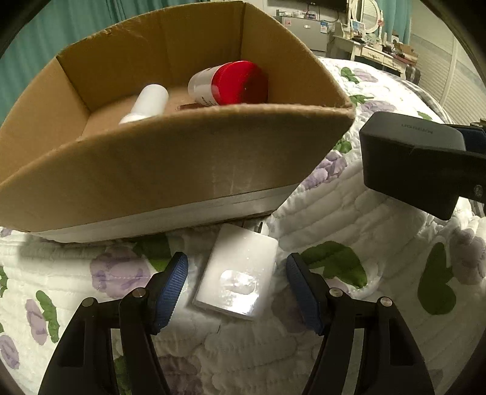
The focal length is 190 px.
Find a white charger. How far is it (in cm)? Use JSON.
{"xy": [235, 283], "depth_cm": 9.7}
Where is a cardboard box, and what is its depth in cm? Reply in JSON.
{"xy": [80, 176], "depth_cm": 4.1}
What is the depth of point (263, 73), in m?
0.099
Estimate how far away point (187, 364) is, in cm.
8.3
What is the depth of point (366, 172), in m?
0.086
